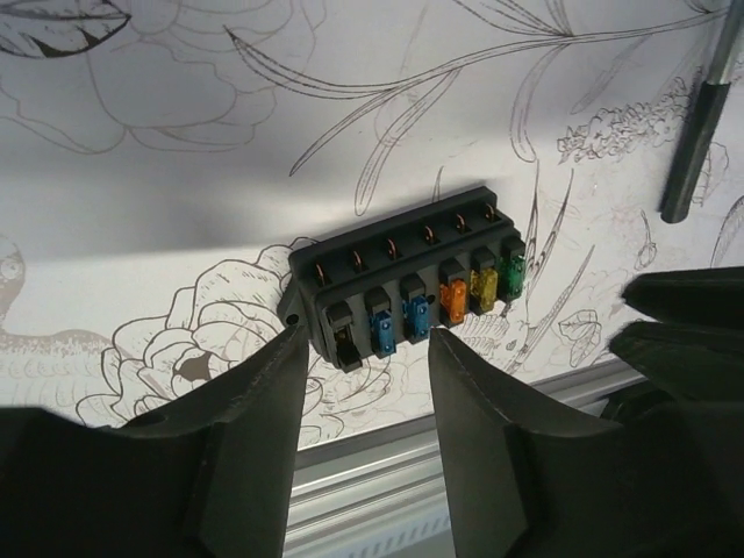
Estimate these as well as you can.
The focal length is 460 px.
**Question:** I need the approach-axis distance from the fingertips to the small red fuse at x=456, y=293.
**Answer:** 29 millimeters

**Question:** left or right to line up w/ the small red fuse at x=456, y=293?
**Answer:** right

